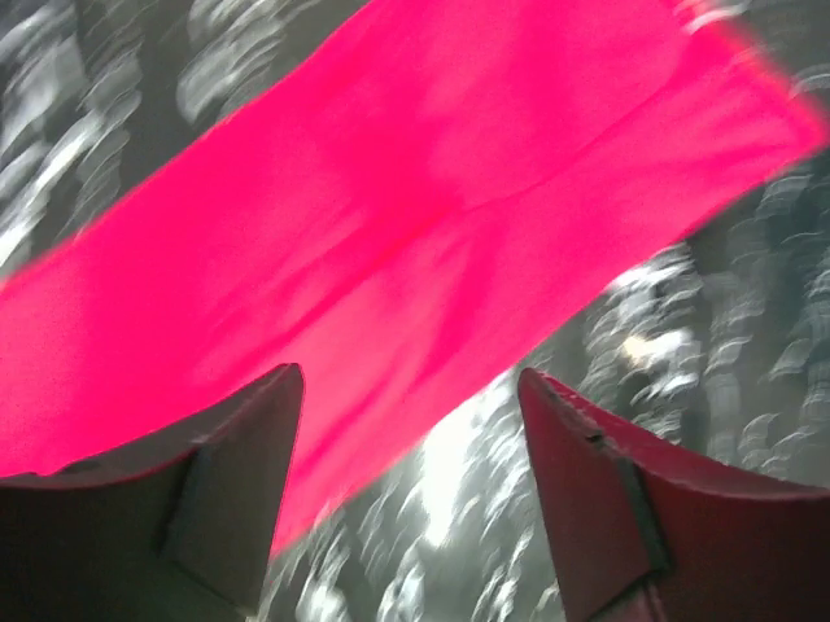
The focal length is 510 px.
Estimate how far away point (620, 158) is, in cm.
31.0
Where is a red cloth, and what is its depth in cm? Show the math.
Position in the image: (424, 200)
Edge pixels: (261, 99), (476, 387)
Size in pixels = √((476 − 261)² + (387 − 99)²) = 359 px
Physical size ≈ 22.0 cm
Distance = focal length × physical size ÷ size in pixels = 510 × 22.0 ÷ 359 = 31.3 cm
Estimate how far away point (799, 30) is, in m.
0.318
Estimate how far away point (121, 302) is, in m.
0.303
